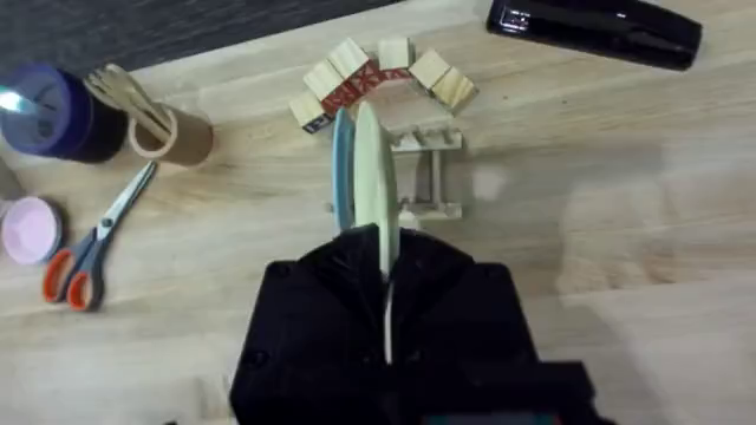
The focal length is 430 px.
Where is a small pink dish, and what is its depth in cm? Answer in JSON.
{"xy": [32, 231], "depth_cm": 52.3}
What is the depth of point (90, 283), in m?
0.502
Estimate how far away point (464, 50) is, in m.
0.433
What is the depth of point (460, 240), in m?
0.421
